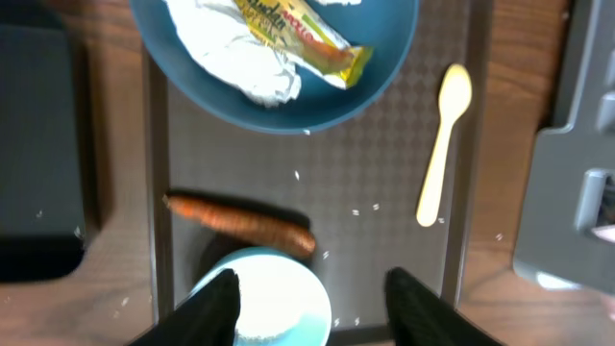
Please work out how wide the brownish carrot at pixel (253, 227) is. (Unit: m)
Close to 0.023 m.

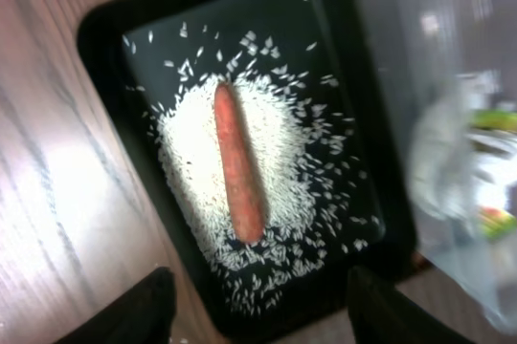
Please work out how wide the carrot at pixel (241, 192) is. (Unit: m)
Close to 0.021 m.

